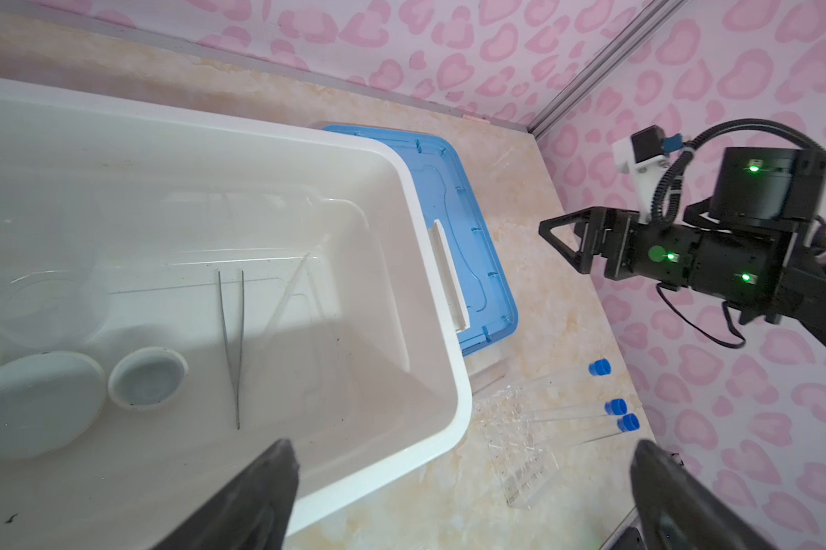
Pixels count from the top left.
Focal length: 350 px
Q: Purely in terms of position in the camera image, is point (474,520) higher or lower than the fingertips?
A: lower
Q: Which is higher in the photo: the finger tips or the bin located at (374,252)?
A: the bin located at (374,252)
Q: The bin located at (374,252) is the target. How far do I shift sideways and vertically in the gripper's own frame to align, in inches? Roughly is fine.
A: 3 left, 2 down
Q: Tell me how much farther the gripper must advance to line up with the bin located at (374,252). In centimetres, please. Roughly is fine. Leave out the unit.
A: 24
